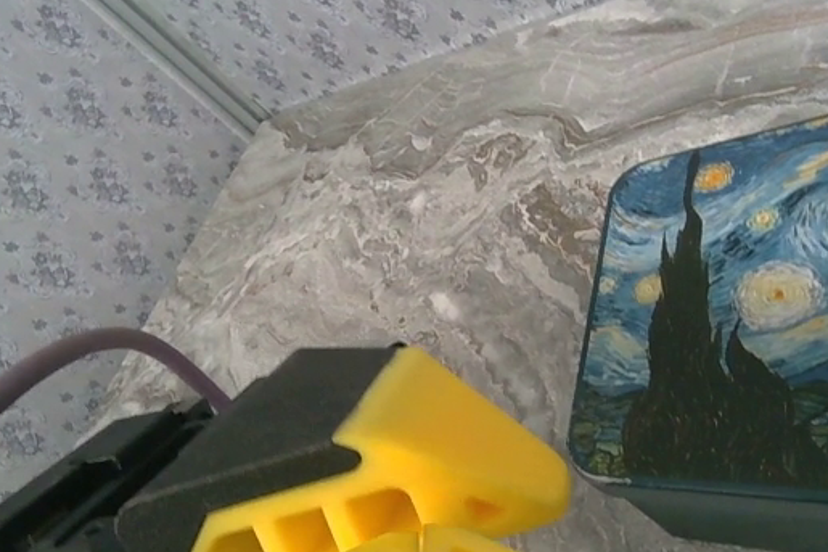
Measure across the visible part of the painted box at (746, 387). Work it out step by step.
Actual span ≈ 14.0 cm
Edges: (746, 137), (746, 544)
Apparent span = 544 − 137 = 407 px
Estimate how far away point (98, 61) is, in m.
0.710
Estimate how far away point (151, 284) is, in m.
0.763
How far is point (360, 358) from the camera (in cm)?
12.7
